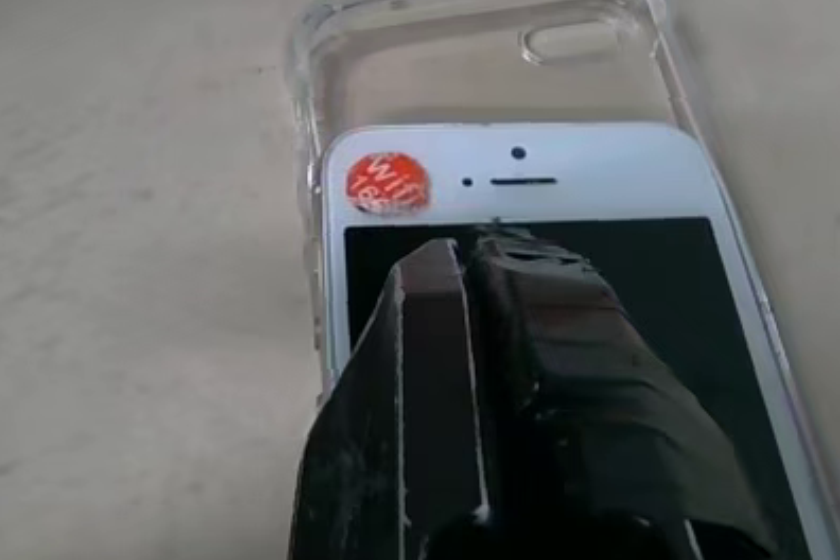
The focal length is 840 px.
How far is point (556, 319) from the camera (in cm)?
7.1
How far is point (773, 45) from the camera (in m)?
0.134
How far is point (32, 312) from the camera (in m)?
0.120
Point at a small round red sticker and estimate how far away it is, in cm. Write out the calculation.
Position in the image: (385, 181)
Endpoints: (346, 183), (429, 183)
Apparent size = 429 - 346 = 83 px
Actual size ≈ 1.2 cm
Distance from the camera = focal length * actual size / apparent size = 840 * 1.2 / 83 = 12.1 cm
